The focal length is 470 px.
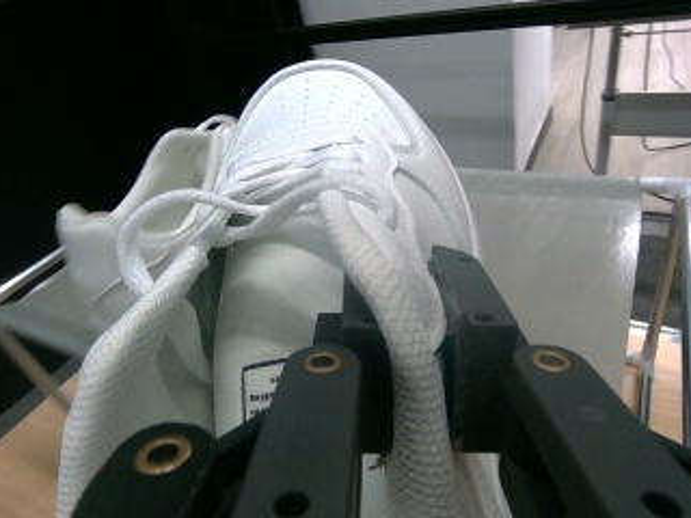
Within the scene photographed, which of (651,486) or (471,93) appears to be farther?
(471,93)

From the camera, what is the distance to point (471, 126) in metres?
1.673

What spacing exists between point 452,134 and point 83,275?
1639 millimetres

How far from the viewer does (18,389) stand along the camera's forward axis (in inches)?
50.94

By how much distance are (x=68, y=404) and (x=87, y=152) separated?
1.023 m

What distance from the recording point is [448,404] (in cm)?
7.8

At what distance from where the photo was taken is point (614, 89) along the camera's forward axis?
55.36 inches

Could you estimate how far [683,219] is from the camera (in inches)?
11.32

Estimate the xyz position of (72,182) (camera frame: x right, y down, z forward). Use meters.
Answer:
(-0.721, -0.203, 1.271)

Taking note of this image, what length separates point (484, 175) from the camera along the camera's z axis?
37.1cm

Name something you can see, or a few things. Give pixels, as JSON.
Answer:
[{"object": "laces", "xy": [342, 184]}]

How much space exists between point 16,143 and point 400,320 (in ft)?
4.459

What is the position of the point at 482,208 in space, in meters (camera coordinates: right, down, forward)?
(0.102, -0.038, 0.345)

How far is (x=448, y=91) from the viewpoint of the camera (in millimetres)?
1630

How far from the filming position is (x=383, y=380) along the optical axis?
0.078 metres

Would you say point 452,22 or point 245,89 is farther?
point 245,89

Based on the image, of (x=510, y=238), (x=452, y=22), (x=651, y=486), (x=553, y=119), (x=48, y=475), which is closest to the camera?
(x=651, y=486)
